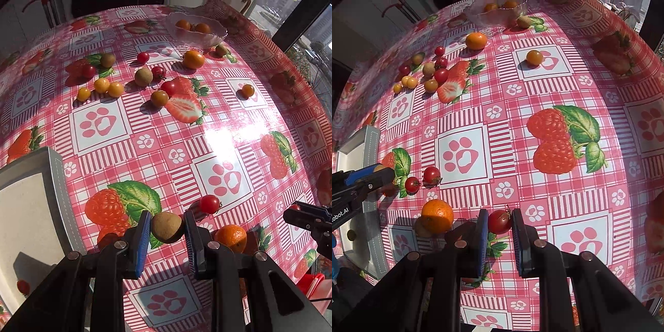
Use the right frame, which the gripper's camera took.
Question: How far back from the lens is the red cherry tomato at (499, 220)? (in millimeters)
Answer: 109 mm

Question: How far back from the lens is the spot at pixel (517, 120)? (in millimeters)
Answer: 179 mm

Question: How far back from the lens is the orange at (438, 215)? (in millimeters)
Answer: 154 mm

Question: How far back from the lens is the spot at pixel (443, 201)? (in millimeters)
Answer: 168 mm

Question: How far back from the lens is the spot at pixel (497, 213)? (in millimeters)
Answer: 115 mm

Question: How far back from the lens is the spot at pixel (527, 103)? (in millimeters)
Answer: 179 mm

